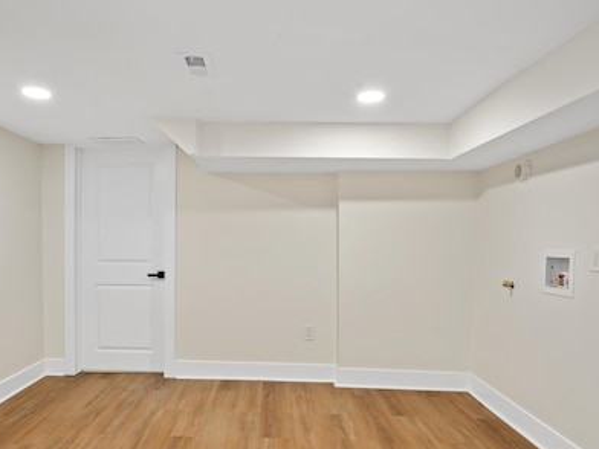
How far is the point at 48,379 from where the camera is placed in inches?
124

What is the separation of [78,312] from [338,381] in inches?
102

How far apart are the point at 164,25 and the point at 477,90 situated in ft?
5.84

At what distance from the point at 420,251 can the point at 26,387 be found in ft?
12.1

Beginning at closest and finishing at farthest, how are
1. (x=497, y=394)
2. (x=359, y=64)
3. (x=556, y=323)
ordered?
(x=359, y=64) < (x=556, y=323) < (x=497, y=394)

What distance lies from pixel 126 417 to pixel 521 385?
2.84 metres

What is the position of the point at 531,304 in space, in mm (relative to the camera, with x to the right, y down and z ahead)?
(1555, 562, 2626)

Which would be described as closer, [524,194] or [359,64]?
[359,64]

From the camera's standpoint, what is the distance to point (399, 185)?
3387mm

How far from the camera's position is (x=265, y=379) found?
333 cm

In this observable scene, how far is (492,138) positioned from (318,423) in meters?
2.20

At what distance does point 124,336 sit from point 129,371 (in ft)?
1.15

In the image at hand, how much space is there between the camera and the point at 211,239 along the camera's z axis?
341 cm

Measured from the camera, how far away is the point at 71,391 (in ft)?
9.55

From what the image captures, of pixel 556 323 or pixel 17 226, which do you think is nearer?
pixel 556 323

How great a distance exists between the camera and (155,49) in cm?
172

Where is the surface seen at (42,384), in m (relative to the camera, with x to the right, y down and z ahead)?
(-2.34, 1.45, 3.04)

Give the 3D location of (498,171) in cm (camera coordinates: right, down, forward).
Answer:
(154, -39, 309)

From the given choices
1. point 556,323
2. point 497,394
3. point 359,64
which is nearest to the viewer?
point 359,64

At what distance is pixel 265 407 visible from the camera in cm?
279

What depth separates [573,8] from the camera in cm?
155

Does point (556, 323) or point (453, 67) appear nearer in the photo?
point (453, 67)

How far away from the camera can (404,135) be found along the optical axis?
295 centimetres
